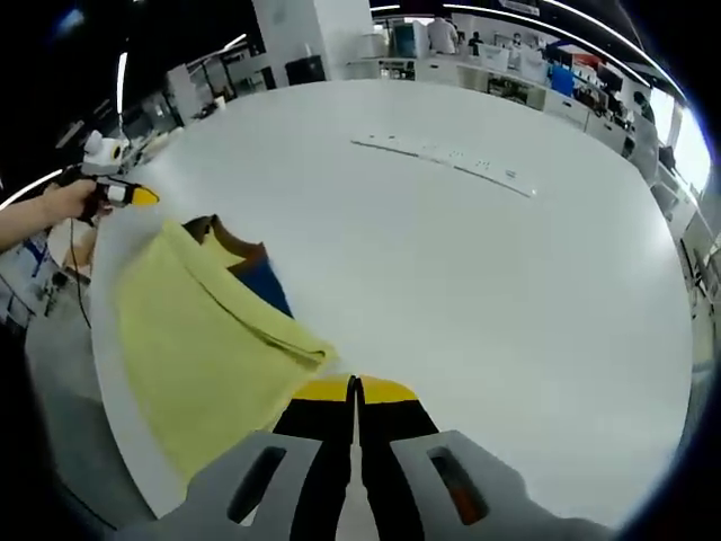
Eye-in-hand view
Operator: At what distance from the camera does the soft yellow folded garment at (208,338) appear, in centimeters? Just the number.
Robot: 17.8
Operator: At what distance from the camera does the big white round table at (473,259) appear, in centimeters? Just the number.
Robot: 19.6
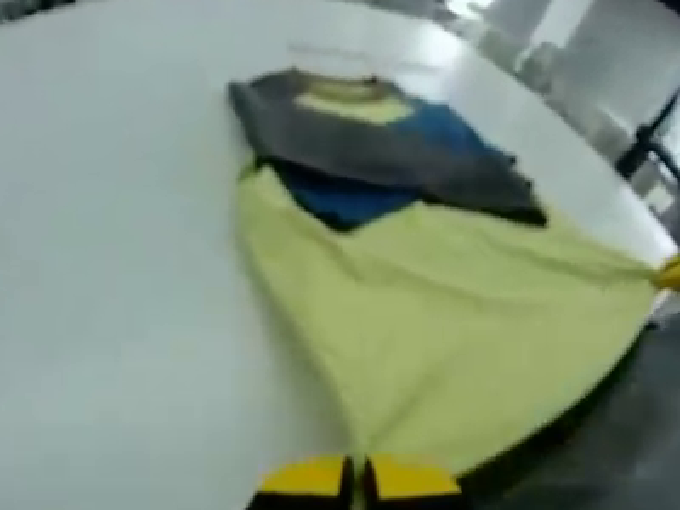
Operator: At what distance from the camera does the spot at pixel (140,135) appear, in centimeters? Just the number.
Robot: 28.0
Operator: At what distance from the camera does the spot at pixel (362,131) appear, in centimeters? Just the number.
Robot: 35.4
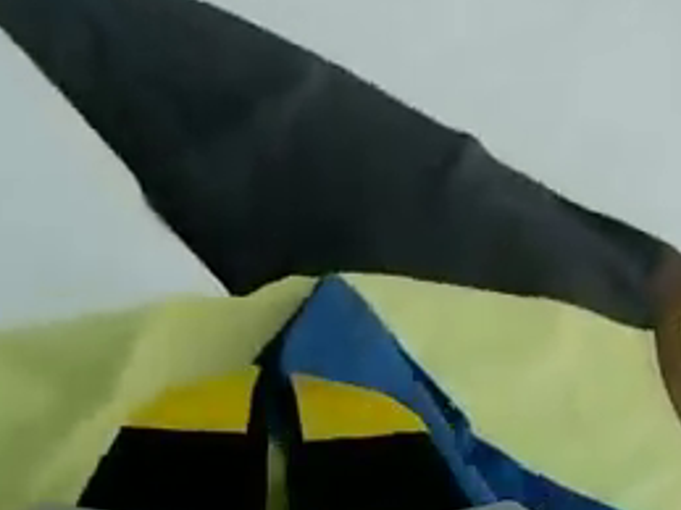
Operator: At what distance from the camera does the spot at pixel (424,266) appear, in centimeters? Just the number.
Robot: 22.8
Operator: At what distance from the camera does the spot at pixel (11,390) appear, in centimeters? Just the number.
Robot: 15.7
